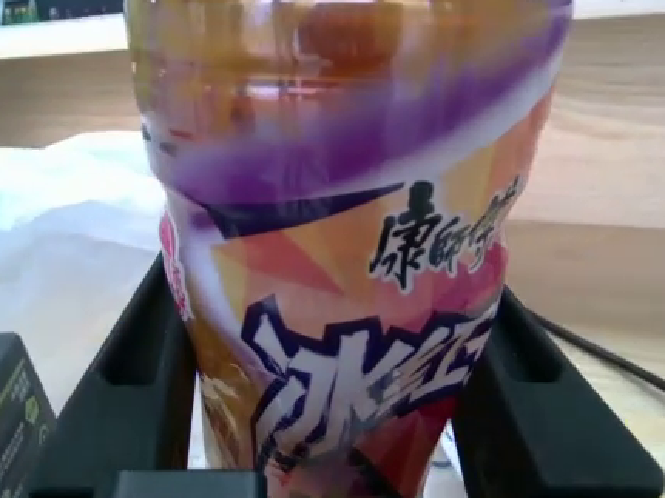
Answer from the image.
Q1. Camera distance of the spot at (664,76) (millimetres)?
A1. 334 millimetres or so.

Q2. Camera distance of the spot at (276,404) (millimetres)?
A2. 80 millimetres or so.

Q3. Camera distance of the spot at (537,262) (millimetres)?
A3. 349 millimetres or so.

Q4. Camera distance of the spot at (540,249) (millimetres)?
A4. 364 millimetres or so.

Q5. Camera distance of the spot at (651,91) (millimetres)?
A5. 339 millimetres or so.

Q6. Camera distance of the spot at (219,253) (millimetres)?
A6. 67 millimetres or so.

